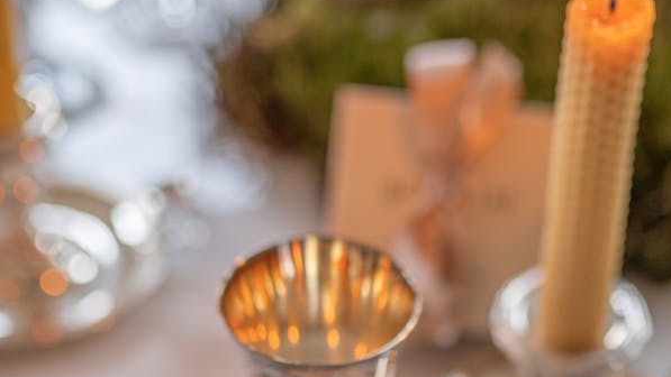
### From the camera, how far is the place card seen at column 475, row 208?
roughly 578 mm

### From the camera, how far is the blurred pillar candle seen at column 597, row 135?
roughly 490 mm

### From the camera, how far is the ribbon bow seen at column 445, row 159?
roughly 567 mm

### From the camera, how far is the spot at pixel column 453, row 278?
roughly 576 mm

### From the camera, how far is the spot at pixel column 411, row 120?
roughly 572 mm

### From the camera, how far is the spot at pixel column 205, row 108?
roughly 659 mm

